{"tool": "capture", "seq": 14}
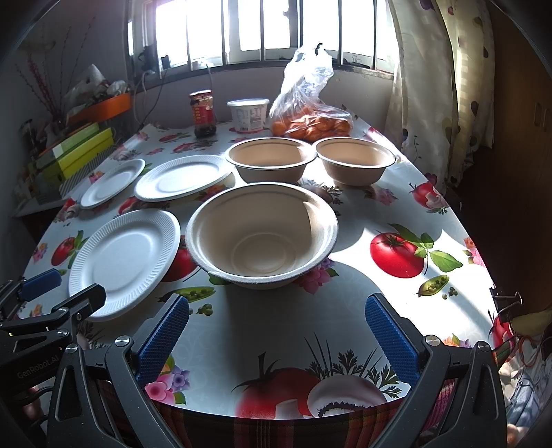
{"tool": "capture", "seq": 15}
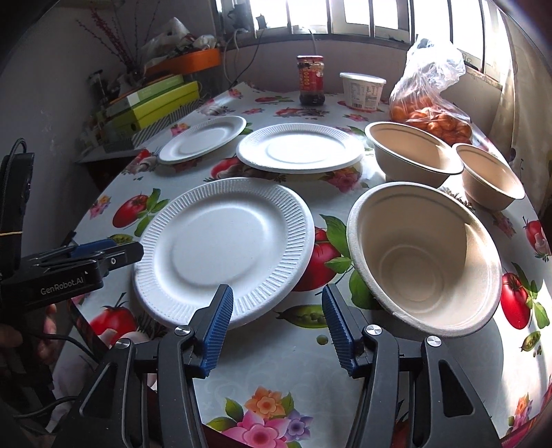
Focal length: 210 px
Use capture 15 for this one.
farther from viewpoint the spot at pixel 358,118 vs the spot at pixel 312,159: spot at pixel 358,118
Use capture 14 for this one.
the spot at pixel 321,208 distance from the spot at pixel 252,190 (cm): 8
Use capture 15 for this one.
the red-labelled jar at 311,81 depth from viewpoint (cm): 41
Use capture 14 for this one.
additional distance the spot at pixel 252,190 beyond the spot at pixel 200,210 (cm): 3
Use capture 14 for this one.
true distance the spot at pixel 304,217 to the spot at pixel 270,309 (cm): 10
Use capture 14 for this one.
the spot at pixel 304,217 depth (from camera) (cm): 21
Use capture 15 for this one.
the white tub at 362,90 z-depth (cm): 38
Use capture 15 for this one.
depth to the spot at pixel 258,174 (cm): 26
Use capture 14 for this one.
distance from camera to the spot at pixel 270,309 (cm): 17
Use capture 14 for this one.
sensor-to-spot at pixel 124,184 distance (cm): 34
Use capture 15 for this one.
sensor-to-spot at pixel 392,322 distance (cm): 13
